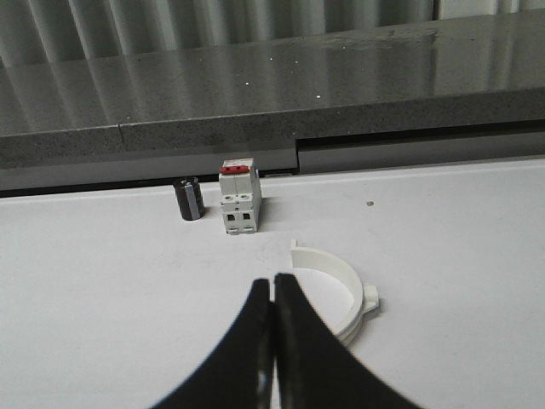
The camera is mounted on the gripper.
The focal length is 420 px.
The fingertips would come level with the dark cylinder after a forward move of 361 mm.
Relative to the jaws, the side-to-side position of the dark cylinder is 103 mm to the left.
